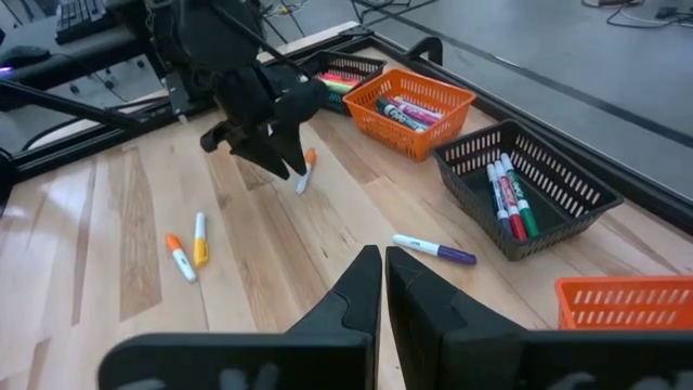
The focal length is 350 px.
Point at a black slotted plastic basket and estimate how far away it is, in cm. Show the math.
Position in the image: (569, 195)
Opposite edges: (476, 132), (572, 235)
Apparent size = √((572 − 476)² + (235 − 132)²) = 141 px
True size ≈ 15.4 cm
Depth = focal length × true size ÷ apparent size = 350 × 15.4 ÷ 141 = 38.2 cm
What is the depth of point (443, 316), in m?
0.063
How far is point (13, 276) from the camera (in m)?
0.448
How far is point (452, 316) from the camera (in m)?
0.063
